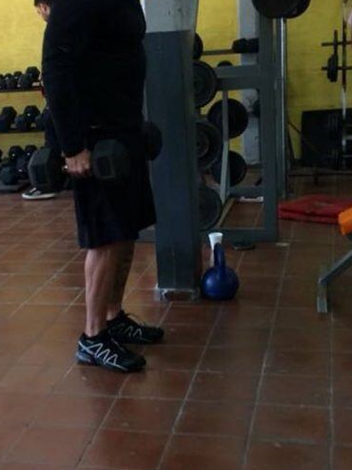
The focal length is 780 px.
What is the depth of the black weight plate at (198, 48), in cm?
409.0
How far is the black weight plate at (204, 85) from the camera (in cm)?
388.1
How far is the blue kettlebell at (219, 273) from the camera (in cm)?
318.9
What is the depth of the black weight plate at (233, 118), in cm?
457.0
